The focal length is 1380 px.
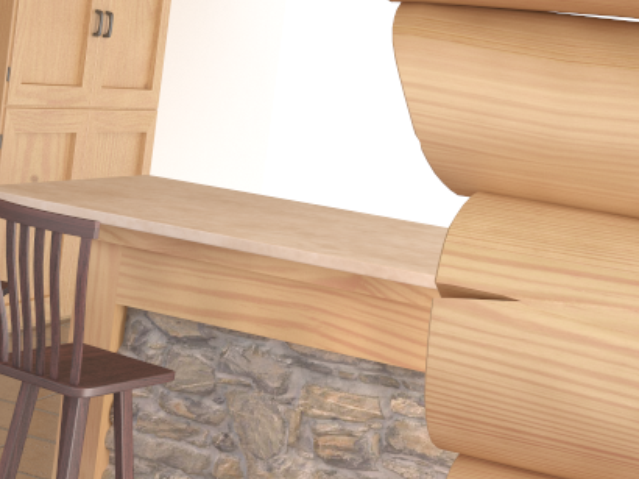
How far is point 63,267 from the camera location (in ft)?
27.7

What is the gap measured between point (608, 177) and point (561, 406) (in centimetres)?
39

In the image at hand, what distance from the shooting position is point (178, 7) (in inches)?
413

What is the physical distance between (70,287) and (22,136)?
1156 millimetres

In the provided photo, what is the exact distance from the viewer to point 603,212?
2.40 meters

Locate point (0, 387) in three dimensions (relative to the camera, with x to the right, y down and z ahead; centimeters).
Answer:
(-158, 73, 685)

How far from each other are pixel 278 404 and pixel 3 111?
3798mm

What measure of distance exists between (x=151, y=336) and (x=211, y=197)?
2.50 feet

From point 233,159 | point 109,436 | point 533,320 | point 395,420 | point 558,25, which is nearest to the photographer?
point 533,320

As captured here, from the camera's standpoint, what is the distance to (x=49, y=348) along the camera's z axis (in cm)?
416

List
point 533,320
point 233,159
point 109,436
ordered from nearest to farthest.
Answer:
point 533,320 < point 109,436 < point 233,159

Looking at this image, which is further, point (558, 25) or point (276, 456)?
point (276, 456)

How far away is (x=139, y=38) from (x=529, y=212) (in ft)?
22.3

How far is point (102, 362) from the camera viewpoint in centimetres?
408

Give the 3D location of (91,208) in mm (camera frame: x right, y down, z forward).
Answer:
(-725, -99, 4369)

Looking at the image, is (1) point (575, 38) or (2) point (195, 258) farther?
(2) point (195, 258)

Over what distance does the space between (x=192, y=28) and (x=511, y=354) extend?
8.79 meters

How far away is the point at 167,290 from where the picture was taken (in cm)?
443

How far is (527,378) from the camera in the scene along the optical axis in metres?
2.26

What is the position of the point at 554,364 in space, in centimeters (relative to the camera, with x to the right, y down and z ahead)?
(37, 20, 224)

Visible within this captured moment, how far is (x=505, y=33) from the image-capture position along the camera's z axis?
240 centimetres

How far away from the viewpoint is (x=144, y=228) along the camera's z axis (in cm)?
428
